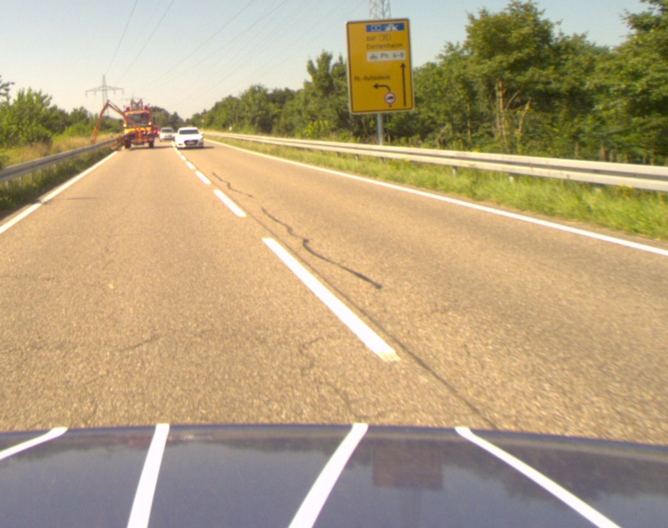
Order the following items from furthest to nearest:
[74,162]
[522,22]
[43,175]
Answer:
[522,22]
[74,162]
[43,175]

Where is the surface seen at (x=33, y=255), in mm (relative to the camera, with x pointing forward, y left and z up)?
(7193, 3955, -8)

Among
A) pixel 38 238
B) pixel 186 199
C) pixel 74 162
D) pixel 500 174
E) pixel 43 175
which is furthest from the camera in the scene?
pixel 74 162

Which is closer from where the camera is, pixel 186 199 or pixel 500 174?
pixel 500 174

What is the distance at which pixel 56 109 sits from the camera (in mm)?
56608

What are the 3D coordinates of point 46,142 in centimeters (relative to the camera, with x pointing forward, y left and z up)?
(3464, 1868, 740)

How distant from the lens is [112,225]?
31.1 ft

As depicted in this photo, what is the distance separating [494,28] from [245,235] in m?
17.6

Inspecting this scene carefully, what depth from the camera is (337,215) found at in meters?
10.6

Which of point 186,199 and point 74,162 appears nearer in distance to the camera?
point 186,199

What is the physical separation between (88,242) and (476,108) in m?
25.6

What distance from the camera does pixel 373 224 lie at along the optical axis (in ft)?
32.2

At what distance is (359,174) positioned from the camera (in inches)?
666

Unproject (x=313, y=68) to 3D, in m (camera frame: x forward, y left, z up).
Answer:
(47.98, 1.64, 15.83)

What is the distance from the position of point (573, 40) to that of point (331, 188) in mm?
18775

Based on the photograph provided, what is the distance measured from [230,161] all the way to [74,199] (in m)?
12.0

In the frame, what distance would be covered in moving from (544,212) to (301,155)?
45.7 ft

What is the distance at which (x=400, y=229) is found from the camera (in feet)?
30.9

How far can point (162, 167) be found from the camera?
22.1m

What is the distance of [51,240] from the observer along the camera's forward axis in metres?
8.16

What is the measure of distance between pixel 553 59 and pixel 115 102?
27.6 metres

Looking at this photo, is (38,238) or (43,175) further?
(43,175)

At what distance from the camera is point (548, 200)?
33.2ft
